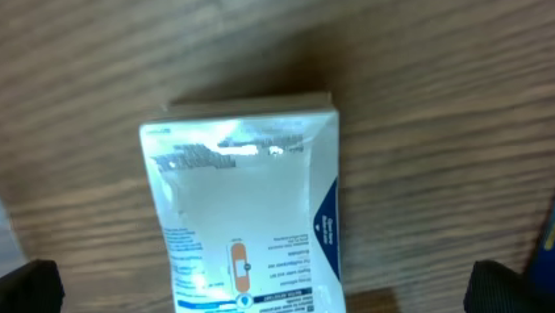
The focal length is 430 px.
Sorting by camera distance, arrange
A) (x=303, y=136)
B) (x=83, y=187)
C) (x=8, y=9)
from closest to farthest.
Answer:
1. (x=303, y=136)
2. (x=8, y=9)
3. (x=83, y=187)

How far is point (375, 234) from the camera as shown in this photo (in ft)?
0.75

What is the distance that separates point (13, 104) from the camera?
208mm

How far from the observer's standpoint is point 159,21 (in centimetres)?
19.3

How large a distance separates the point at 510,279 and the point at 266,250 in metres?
0.12

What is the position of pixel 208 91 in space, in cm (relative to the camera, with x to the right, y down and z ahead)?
(-3.3, -3.2, 20.3)

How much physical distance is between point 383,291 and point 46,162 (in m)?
0.19

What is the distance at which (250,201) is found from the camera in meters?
0.18

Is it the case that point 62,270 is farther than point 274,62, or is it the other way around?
point 62,270

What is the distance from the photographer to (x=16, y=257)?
0.24 metres

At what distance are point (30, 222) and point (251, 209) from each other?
0.443ft

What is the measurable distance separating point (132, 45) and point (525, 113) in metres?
0.19

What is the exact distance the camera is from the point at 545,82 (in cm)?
19.8

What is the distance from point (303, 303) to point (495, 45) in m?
0.15

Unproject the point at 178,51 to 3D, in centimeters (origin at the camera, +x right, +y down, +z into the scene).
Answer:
(-4.7, -5.0, 19.7)

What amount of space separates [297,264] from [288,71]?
89 mm

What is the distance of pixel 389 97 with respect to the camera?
0.665ft

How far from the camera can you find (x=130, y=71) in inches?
7.91

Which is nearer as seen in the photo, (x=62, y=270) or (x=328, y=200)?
(x=328, y=200)

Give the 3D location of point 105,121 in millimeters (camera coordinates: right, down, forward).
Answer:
(-86, -18, 210)

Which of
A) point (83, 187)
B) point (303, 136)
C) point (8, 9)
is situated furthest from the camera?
point (83, 187)

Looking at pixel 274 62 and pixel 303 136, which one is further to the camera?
pixel 274 62

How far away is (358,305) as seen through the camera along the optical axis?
0.24 metres
